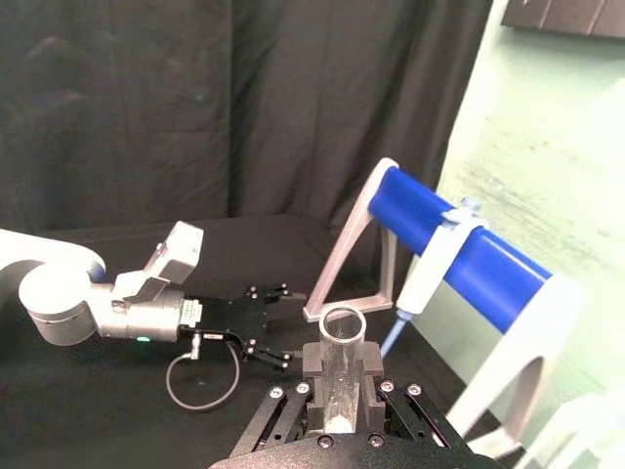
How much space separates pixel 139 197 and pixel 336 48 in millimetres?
487

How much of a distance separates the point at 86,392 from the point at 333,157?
63.3 cm

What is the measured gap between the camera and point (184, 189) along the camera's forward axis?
0.79 metres

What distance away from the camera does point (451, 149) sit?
0.90 metres

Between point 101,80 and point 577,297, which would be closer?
point 577,297

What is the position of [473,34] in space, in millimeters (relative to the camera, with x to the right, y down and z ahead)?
(320, -398, 756)

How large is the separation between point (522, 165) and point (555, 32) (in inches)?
9.29

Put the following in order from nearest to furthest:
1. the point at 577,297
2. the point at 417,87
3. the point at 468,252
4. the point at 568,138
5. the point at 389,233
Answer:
1. the point at 577,297
2. the point at 468,252
3. the point at 389,233
4. the point at 568,138
5. the point at 417,87

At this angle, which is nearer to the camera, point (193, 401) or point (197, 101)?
point (193, 401)

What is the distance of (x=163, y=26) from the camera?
62.0 cm

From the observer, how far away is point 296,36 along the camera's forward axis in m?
0.71

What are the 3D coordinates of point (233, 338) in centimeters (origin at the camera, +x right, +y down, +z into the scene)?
(-8.9, 11.8, 44.0)

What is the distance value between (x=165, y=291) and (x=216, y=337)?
77 millimetres

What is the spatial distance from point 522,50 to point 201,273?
737 millimetres

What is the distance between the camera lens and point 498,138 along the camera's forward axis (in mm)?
794

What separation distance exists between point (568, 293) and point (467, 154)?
0.62 metres

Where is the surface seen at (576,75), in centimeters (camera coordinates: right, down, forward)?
(45.7, -27.6, 65.7)

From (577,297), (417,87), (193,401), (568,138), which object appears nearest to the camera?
(577,297)

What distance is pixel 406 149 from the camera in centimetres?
86.0

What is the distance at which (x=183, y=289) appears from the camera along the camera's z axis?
0.65 meters

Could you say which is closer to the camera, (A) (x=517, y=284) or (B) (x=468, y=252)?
(A) (x=517, y=284)

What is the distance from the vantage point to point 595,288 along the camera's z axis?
2.140 ft

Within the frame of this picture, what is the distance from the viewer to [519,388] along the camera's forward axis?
1.392ft
